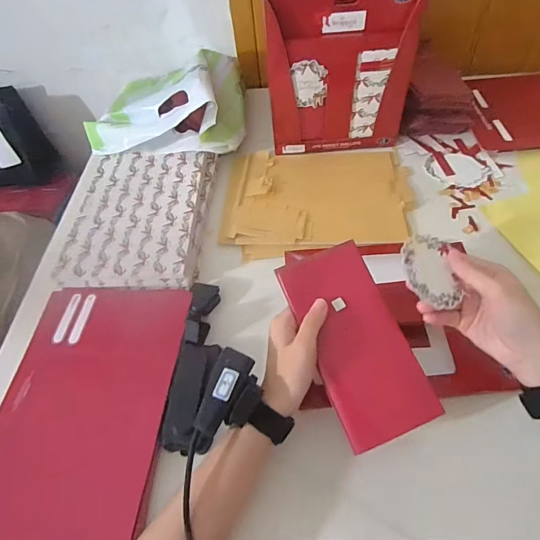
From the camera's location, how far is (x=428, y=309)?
33.5cm

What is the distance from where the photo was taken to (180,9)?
0.706 meters

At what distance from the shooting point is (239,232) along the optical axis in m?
0.549

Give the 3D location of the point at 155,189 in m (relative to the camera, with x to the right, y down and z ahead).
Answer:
(-0.172, -0.123, 0.581)

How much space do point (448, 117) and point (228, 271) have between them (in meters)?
0.444

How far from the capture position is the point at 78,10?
2.391ft

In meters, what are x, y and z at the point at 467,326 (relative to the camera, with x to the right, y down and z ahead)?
(0.181, 0.050, 0.362)

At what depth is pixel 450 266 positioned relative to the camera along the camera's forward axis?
356 mm

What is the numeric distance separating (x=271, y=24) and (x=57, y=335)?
46.5 centimetres

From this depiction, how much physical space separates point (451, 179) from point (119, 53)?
70.4 cm

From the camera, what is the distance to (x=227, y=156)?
65.7 cm

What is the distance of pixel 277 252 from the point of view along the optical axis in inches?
20.96

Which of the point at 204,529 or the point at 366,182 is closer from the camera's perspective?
the point at 204,529

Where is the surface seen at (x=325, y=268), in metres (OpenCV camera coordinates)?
(0.056, -0.002, 0.394)

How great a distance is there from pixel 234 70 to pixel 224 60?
0.092 ft

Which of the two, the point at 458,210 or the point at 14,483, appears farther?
the point at 458,210

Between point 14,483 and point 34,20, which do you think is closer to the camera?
point 14,483

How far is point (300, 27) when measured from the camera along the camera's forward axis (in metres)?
0.481

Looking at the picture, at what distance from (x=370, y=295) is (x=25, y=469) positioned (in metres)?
0.407

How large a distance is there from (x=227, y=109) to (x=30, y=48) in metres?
0.481

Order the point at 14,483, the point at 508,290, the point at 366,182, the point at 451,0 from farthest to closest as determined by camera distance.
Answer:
the point at 451,0 → the point at 366,182 → the point at 14,483 → the point at 508,290

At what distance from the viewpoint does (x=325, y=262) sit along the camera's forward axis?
0.398m

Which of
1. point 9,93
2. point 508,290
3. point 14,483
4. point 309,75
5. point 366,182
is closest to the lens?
point 508,290
